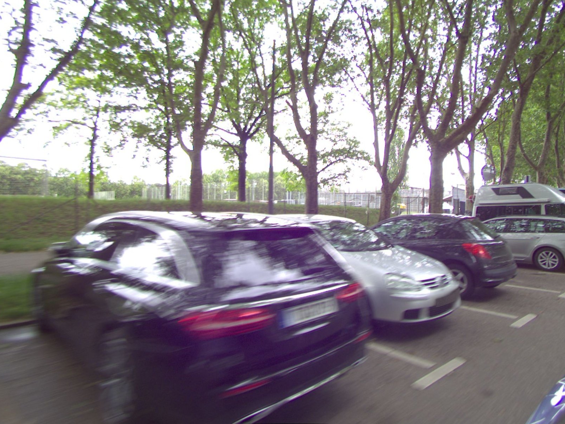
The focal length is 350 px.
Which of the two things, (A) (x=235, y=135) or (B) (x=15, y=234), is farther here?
(A) (x=235, y=135)

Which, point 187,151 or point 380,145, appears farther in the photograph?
point 380,145

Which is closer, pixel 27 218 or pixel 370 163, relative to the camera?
pixel 27 218

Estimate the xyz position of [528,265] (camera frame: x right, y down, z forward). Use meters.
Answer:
(6.94, 1.44, 9.78)

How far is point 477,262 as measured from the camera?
5.89 metres

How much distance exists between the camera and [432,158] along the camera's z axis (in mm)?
13526

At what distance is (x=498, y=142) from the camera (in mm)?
41385

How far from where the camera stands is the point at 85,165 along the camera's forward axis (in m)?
25.0

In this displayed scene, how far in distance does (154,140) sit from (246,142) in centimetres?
920

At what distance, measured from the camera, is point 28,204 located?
15378 millimetres

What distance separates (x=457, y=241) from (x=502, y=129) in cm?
3453

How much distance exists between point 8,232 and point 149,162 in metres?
15.9

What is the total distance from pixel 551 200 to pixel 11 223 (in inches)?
801

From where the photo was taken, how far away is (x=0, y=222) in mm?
13282

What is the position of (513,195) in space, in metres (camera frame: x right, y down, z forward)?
(9.46, -0.65, 14.18)

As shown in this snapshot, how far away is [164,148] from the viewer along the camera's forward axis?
76.1 ft

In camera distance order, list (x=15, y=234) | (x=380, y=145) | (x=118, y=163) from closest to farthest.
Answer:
(x=15, y=234), (x=380, y=145), (x=118, y=163)

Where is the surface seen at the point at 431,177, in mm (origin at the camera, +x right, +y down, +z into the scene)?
(5812, -1300, 13571)

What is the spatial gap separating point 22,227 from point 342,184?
26827mm

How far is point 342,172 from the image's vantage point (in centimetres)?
3343

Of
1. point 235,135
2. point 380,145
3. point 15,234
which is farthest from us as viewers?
point 235,135

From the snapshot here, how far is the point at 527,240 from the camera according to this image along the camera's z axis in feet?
31.2

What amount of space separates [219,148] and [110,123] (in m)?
13.3
